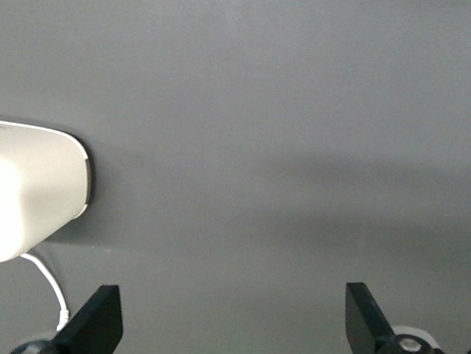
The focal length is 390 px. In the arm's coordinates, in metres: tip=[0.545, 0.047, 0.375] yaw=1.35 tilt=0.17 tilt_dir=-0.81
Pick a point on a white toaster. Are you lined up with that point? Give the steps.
White toaster: at (8, 187)
Where the gripper would land: (276, 145)
Error right in the image ≈ -0.280 m
Error up in the image ≈ -0.015 m
Image right, in the arm's axes = (cos(yaw), sin(yaw)) = (cos(1.35), sin(1.35)) = (0.219, 0.976)
Image up, in the arm's axes = (-sin(yaw), cos(yaw)) = (-0.976, 0.219)
Move = error right × image right + error up × image up = -0.280 × (0.219, 0.976) + (-0.015) × (-0.976, 0.219) = (-0.047, -0.277) m
Goal = tip + move = (0.545, 0.047) + (-0.047, -0.277) = (0.498, -0.230) m
Distance to move = √((-0.047)² + (-0.277)²) = 0.281 m
Lined up (within 0.02 m)? 0.281 ≥ 0.02, so no
